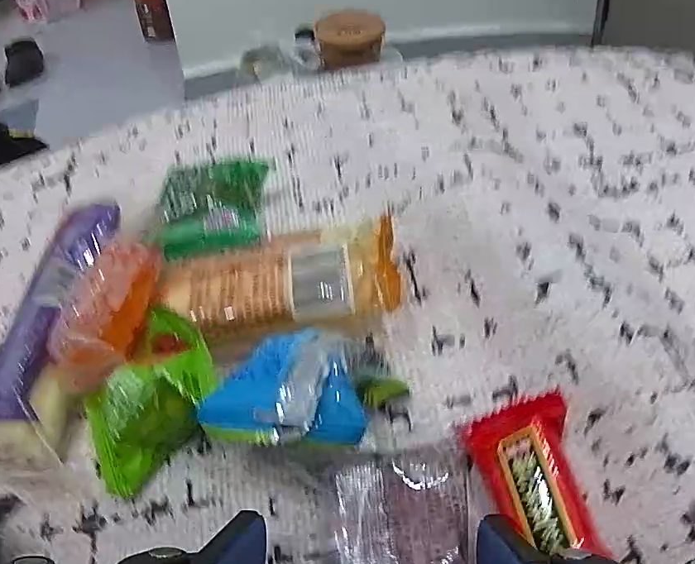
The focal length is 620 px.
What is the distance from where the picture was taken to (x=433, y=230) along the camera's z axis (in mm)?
233

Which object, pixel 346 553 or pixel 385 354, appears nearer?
pixel 346 553

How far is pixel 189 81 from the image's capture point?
1.277m

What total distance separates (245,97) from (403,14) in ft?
3.400

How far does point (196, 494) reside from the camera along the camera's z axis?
0.600 feet

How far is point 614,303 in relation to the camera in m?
0.186

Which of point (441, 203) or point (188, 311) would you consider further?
point (441, 203)

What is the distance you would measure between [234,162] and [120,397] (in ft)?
0.377

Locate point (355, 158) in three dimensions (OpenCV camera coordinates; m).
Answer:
(0.003, -0.056, 0.274)

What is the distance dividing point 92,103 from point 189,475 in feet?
4.678

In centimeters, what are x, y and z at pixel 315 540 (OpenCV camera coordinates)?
(-1.0, 7.5, 16.9)

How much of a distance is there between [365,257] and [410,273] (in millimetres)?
34

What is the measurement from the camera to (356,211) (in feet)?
0.847

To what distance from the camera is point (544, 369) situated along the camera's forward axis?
0.609 feet

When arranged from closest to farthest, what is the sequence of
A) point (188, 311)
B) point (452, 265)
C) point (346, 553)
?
point (346, 553) → point (188, 311) → point (452, 265)

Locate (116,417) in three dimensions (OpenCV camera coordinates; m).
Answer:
(-0.072, 0.040, 0.180)

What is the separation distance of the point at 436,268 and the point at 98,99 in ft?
4.643

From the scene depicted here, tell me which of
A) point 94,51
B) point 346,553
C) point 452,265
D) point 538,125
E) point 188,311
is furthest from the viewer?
point 94,51

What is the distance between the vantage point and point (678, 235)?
8.91 inches

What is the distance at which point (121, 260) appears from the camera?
21.2 centimetres

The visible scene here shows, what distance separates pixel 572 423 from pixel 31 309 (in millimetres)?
192

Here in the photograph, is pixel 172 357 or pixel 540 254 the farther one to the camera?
pixel 540 254

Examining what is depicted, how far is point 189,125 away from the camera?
0.333m
